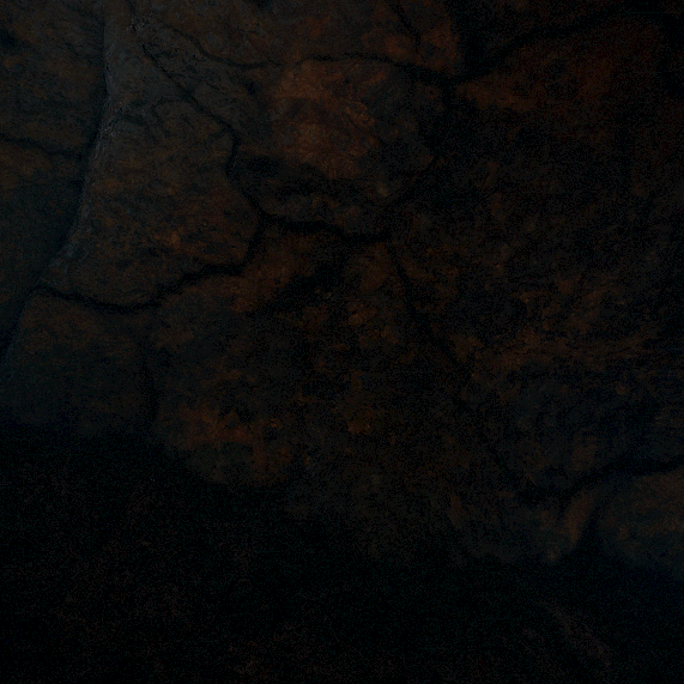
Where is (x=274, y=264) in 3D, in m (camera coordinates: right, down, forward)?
(-0.64, -0.73, 3.59)

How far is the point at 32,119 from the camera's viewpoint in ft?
11.3

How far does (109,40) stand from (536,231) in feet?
13.9

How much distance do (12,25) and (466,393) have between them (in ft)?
17.6

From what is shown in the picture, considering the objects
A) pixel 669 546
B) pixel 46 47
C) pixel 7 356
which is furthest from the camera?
pixel 669 546

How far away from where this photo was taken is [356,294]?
3.58m

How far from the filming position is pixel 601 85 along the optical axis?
2.88 metres

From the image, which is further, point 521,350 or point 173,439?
point 521,350

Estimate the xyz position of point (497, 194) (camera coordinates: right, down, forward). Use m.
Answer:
(1.44, -1.37, 3.59)

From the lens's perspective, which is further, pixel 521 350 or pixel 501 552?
pixel 521 350

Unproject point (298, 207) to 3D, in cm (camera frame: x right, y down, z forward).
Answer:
(-41, -127, 361)

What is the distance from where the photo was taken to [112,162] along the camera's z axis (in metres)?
3.50

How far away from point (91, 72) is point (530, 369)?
5150mm

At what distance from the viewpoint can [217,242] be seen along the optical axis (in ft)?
11.1

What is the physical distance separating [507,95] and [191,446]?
13.2 ft

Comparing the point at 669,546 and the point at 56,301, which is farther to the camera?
the point at 669,546

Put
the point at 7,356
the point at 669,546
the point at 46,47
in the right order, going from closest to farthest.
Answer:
the point at 7,356, the point at 46,47, the point at 669,546

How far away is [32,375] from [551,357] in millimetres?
4794

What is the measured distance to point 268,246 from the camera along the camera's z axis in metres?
3.54

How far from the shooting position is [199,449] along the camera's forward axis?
3.33 meters

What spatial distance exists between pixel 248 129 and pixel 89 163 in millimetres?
1605

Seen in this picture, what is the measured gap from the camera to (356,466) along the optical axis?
3.10 metres

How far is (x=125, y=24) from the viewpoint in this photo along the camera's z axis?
331 cm
